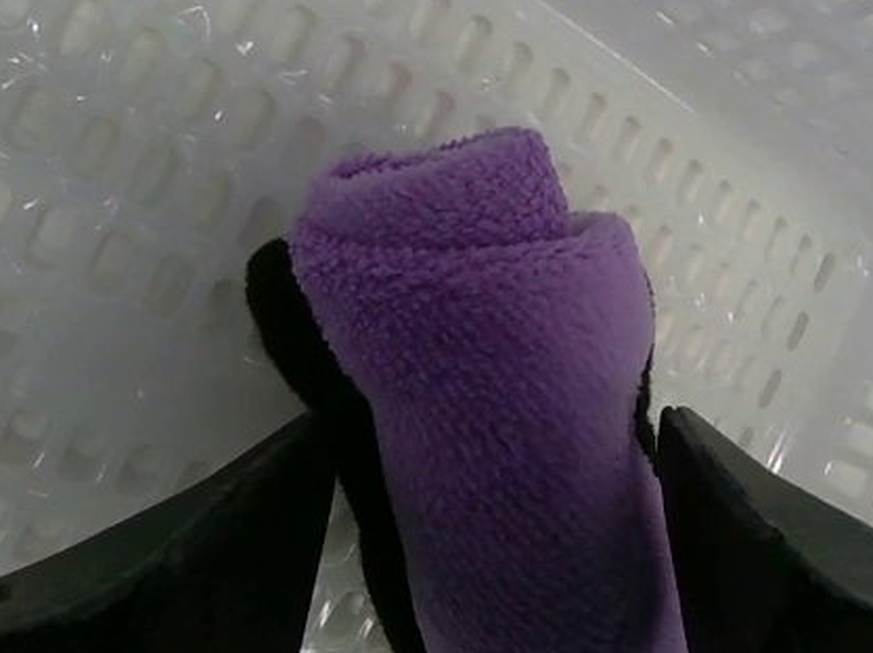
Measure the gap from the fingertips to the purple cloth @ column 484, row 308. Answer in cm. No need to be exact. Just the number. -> 5
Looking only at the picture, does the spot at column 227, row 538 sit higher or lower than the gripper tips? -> lower
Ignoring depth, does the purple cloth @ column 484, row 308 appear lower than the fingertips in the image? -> no
